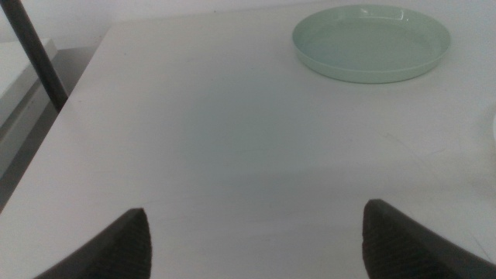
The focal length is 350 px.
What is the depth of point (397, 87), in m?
0.372
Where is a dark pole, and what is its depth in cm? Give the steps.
Location: (35, 53)
Endpoints: (28, 57), (44, 48)
Size in pixels = √((44 − 28)² + (57 − 48)²) = 18 px
Actual size ≈ 1.9 cm
Depth = focal length × actual size / size in pixels = 350 × 1.9 / 18 = 36.9 cm
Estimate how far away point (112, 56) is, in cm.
49.4
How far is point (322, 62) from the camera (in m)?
0.426
